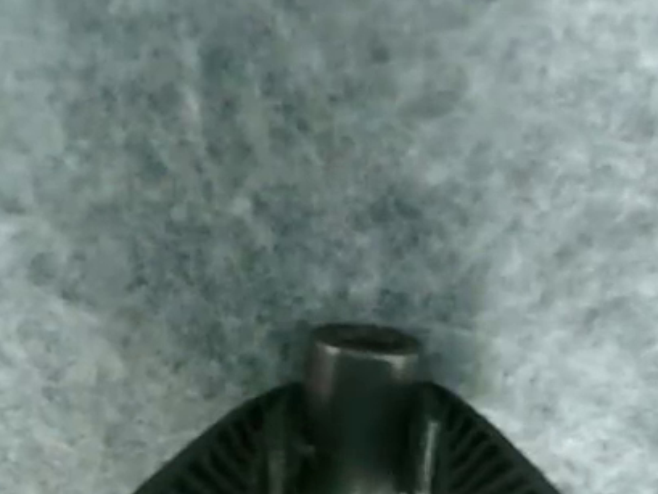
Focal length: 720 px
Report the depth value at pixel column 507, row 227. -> Looks like 11.1 centimetres.
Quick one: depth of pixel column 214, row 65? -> Somewhere near 11.5 centimetres.
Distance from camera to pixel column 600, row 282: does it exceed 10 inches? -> nope
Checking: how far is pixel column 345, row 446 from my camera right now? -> Roughly 10.5 centimetres from the viewpoint.
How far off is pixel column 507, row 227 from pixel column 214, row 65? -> roughly 5.2 centimetres
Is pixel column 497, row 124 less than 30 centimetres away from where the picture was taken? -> yep
